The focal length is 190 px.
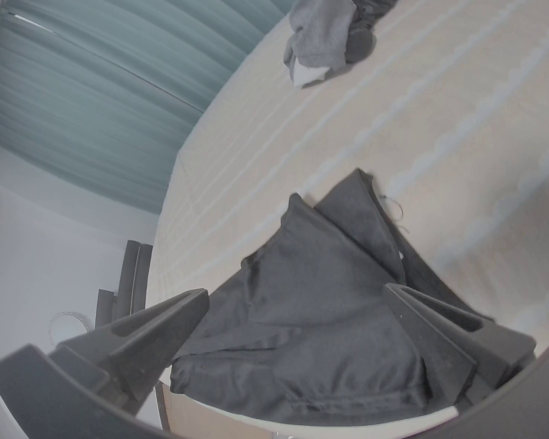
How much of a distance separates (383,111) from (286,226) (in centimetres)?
17.8

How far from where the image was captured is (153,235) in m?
2.291

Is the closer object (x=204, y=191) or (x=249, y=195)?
(x=249, y=195)

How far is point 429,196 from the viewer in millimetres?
130

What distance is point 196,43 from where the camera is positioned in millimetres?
957

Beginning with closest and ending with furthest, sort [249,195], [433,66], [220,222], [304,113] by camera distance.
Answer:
[433,66]
[304,113]
[249,195]
[220,222]

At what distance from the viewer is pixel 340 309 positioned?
15.7 cm

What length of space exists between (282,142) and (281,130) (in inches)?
1.29

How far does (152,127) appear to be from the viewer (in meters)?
1.429

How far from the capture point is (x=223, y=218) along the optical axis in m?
0.397

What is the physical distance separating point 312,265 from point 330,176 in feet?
0.345

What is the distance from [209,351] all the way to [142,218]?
2550 millimetres

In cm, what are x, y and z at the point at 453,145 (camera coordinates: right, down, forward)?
(15.4, -6.0, 11.6)

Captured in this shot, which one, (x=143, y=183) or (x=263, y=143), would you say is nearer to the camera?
(x=263, y=143)

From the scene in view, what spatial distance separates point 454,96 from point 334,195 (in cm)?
16.2

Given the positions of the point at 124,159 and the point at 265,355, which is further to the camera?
the point at 124,159

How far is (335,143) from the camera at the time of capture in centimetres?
22.2

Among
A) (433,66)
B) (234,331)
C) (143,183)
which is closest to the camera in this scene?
(433,66)

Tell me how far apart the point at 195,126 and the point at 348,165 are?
134.4 centimetres

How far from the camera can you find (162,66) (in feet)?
3.397

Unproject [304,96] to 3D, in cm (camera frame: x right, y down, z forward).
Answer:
(5.3, -22.2, 30.2)

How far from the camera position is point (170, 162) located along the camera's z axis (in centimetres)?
178.1

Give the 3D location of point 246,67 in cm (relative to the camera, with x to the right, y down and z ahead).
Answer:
(-15.2, -73.3, 76.3)
